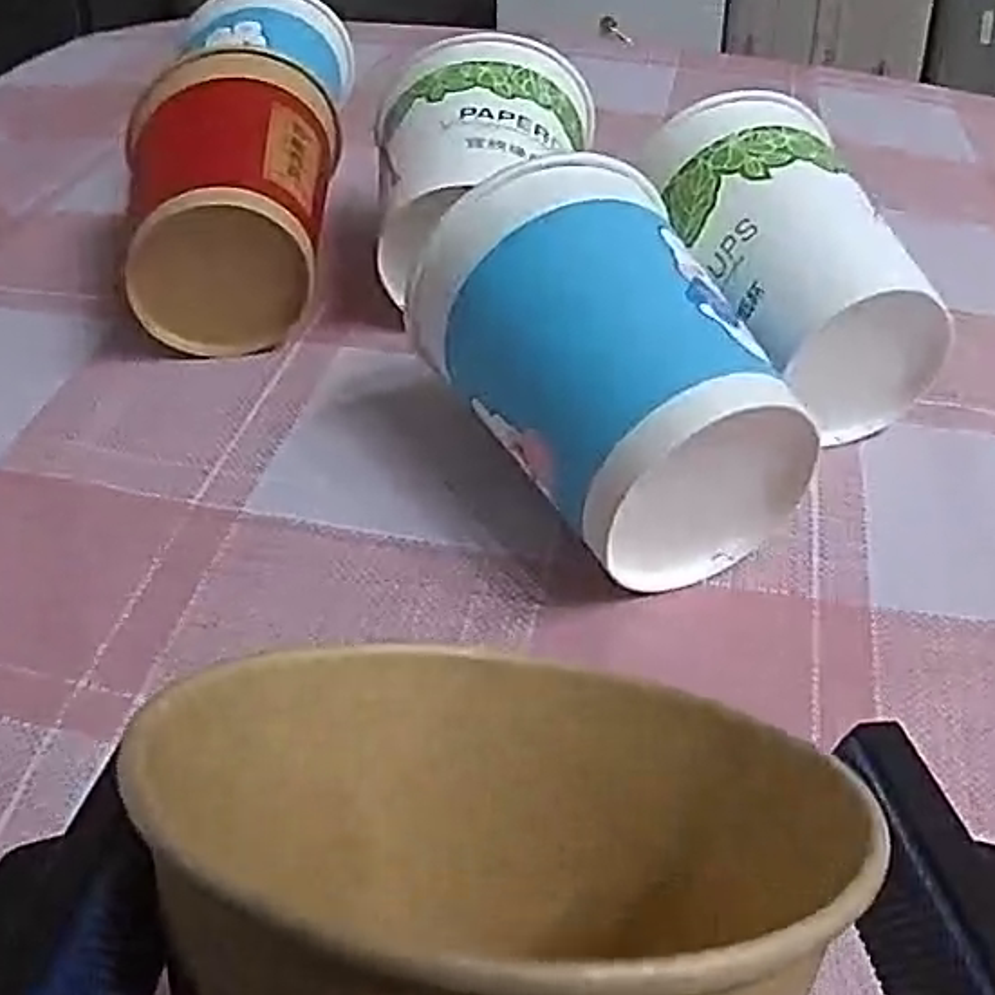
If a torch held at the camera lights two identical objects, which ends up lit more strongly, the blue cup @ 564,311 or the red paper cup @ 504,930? The red paper cup
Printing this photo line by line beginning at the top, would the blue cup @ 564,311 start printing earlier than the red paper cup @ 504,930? Yes
